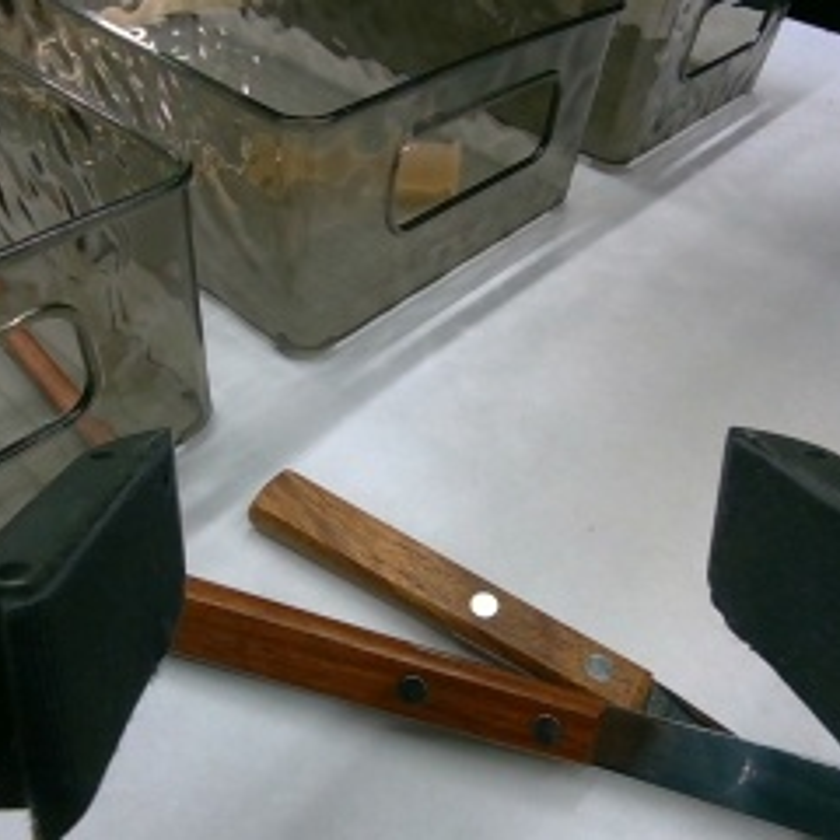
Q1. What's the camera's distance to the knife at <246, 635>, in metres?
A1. 0.16

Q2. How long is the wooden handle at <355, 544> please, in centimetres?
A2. 10

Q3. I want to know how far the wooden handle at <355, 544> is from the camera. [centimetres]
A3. 18

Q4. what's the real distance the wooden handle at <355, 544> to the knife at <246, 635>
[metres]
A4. 0.03

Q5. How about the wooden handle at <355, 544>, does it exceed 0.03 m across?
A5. no

